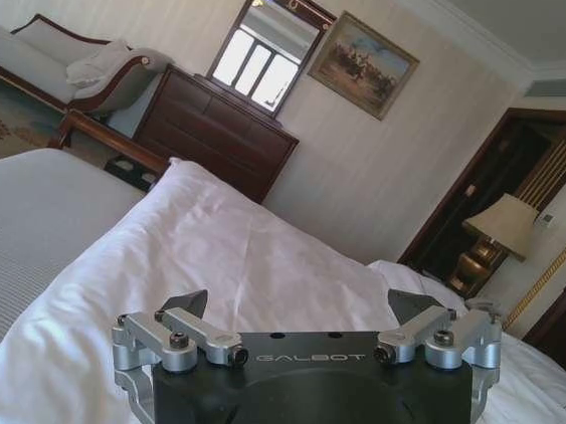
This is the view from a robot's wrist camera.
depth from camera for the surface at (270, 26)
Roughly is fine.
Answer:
About 3.3 m.
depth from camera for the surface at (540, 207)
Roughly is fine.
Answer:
About 2.7 m.
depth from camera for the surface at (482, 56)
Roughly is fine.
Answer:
About 3.5 m.
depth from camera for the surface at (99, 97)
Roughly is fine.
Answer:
About 2.7 m.
